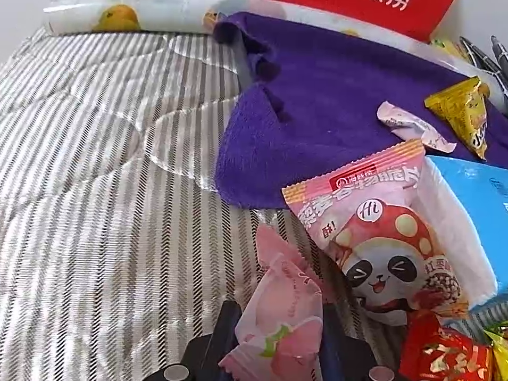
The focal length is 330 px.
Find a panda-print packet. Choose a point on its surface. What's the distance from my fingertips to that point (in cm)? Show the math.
Where the fingertips would meet: pixel (278, 314), depth: about 13.1 cm
Panda-print packet: pixel (356, 210), depth: about 14.4 cm
Forward = object depth - fingertip depth = 14.4 - 13.1 = 1.3 cm
Right of the fingertips: about 3.5 cm
Down from the fingertips: about -4.3 cm
Distance = sqrt(forward^2 + right^2 + down^2) = sqrt(1.3^2 + 3.5^2 + (-4.3)^2) = 5.7 cm
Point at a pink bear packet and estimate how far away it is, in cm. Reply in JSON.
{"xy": [279, 328], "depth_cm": 10.6}
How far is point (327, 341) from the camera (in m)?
0.096
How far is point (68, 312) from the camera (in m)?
0.123
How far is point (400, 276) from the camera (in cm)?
13.5
